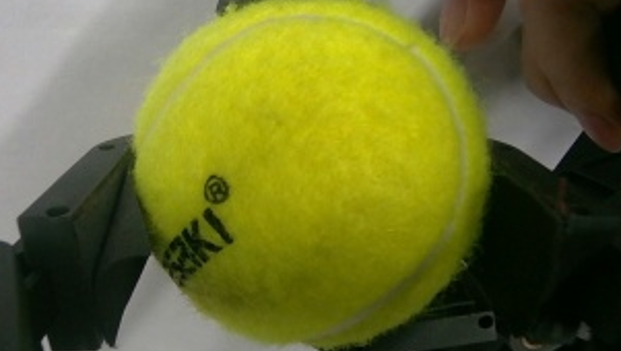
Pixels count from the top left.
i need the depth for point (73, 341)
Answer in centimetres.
7.7 cm
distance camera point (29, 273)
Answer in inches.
2.8 in
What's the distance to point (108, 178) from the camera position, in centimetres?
8.5 cm
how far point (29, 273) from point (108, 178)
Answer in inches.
0.9 in
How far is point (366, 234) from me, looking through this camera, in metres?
0.086 m
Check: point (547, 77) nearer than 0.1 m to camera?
No
